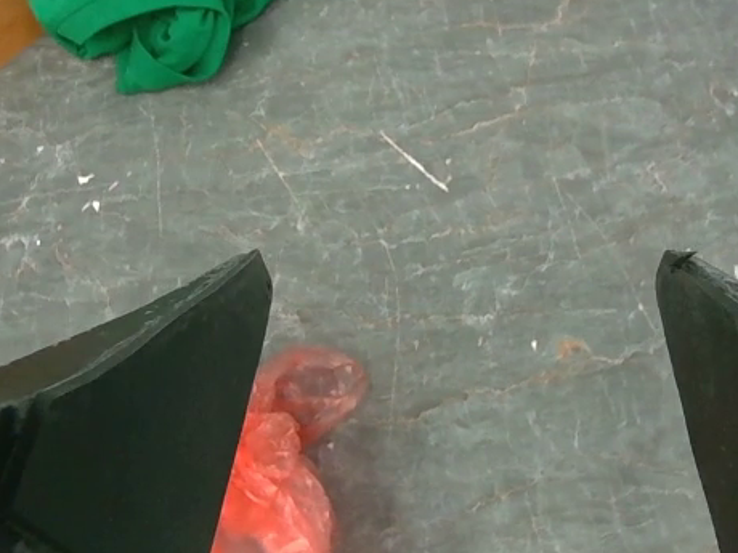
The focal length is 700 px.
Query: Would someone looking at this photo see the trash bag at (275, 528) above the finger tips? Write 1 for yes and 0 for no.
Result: 0
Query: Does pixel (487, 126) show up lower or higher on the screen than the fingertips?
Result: higher
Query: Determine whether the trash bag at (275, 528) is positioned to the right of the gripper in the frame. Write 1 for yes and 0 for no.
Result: 0
